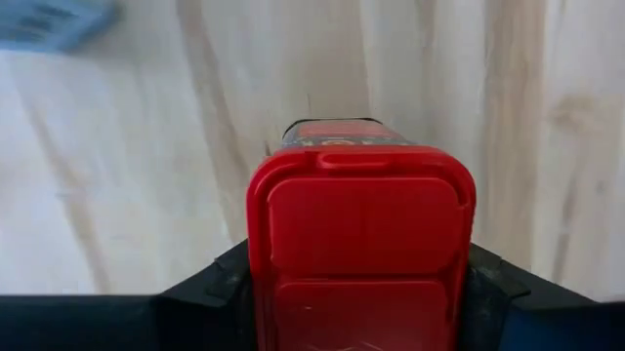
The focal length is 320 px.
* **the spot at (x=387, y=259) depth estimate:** 2.6 inches
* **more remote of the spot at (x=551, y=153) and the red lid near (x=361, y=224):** The spot at (x=551, y=153)
